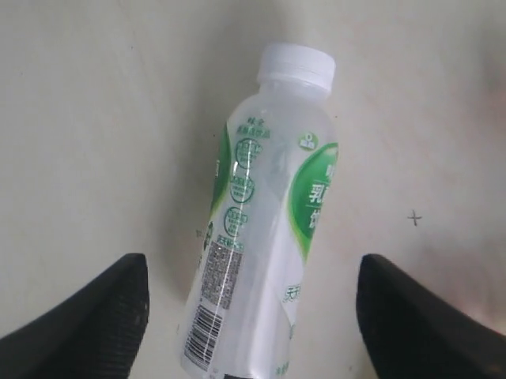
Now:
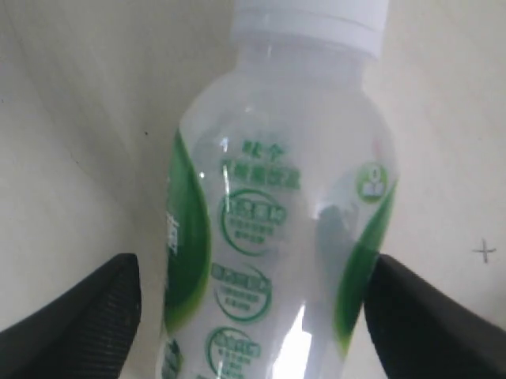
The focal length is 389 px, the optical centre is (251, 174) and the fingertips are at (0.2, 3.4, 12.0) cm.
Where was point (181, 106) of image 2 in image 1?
[229, 112]
